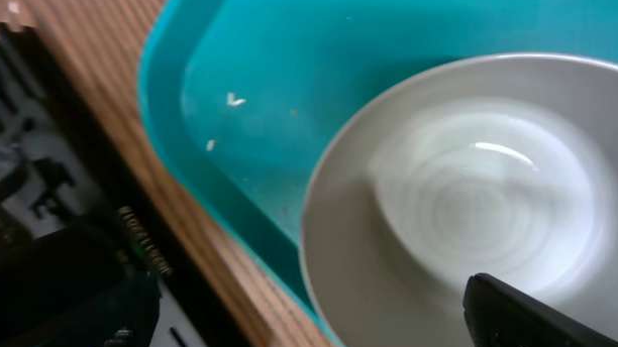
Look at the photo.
- What's the camera depth reading for the spot at (375,165), in cm? Number only.
= 13.8
- How far is the spot at (169,7) from where the picture was taken, in cm? Number only.
= 15.0
- Work out how far the spot at (569,306) is from the spot at (375,165). (Unit: cm) Number only.
= 9.6
- Range to the spot at (28,324), in cm? Number only.
= 13.4
- Is the spot at (569,306) at less than 6.5 cm from the camera? Write 1 for yes and 0 for no.
= 0
- What distance separates the spot at (488,157) from the camera, in cm? Number only.
= 13.1
- How far does the camera sit from the spot at (321,191), in cm? Number only.
= 11.9
- Say whether the spot at (38,322) is located less than 20 cm from the camera that shot this. Write 1 for yes and 0 for no.
= 1
